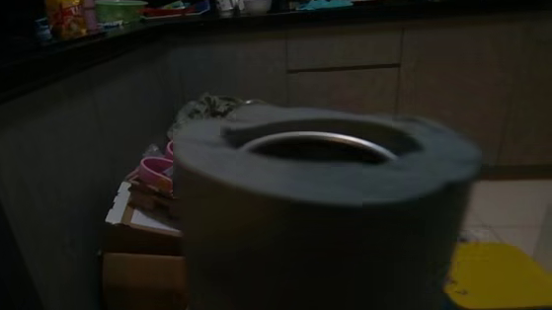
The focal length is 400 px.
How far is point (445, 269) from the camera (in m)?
0.08
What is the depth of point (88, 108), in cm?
101.1
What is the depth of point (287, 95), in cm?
167.3
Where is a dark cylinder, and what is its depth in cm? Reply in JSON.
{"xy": [322, 216], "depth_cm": 6.4}
